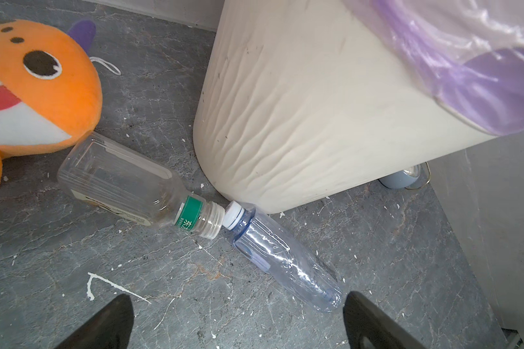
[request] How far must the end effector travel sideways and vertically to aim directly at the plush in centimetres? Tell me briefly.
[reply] 17.1 centimeters to the left and 7.4 centimeters up, roughly.
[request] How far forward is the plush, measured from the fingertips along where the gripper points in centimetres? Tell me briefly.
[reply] 12.2 centimeters in the pointing direction.
